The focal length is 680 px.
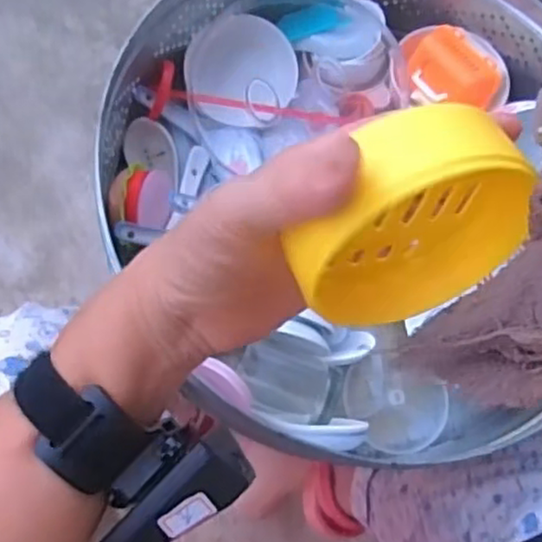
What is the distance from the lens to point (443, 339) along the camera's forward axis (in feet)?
1.010

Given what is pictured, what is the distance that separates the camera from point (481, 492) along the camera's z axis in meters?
0.502

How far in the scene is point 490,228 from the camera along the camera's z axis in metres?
0.303

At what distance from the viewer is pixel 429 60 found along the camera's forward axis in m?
0.555

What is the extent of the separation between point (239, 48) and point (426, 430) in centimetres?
33.7

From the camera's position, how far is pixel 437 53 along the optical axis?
55.2 cm

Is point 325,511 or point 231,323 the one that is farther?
point 325,511

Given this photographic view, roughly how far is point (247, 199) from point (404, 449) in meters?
0.345

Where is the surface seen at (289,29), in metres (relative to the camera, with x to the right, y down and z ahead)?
(0.017, -0.217, 0.597)

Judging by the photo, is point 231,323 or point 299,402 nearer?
point 231,323

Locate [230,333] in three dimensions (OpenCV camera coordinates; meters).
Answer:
(-0.018, 0.026, 0.297)

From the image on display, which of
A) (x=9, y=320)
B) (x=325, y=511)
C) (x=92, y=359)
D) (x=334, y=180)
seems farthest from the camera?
(x=325, y=511)

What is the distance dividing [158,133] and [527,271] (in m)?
0.355

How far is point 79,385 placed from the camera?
284 millimetres

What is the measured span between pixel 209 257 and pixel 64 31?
0.983 meters

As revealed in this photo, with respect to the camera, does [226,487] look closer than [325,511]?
Yes

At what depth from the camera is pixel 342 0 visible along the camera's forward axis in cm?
56.6

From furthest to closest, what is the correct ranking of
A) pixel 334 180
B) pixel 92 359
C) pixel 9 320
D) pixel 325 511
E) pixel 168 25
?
pixel 325 511
pixel 168 25
pixel 9 320
pixel 92 359
pixel 334 180

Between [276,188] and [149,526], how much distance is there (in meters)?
0.165

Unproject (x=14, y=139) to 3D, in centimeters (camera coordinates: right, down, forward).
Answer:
(-39.8, -20.3, 102.7)

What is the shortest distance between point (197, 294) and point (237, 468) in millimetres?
88

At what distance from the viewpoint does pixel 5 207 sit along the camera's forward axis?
100.1cm

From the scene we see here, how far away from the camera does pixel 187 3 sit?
1.717 feet
